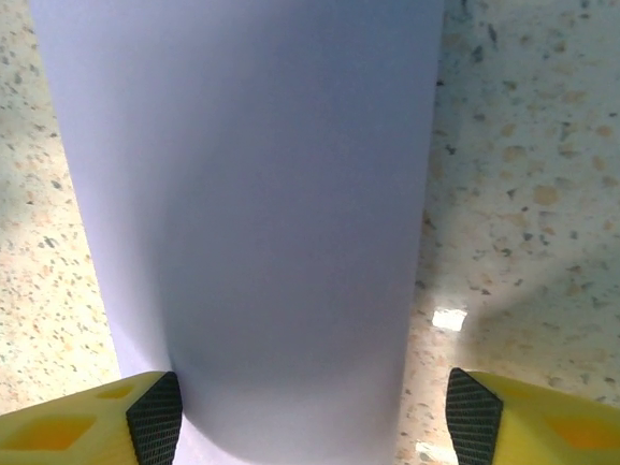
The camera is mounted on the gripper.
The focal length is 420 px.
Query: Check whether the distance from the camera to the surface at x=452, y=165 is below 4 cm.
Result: No
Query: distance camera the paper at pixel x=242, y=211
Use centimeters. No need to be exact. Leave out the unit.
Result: 8
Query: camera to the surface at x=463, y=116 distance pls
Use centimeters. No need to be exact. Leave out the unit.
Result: 8
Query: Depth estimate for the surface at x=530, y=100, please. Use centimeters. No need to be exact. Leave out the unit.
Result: 8
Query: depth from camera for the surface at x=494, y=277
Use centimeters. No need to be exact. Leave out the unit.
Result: 9
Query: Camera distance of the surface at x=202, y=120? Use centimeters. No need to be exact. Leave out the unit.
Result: 7
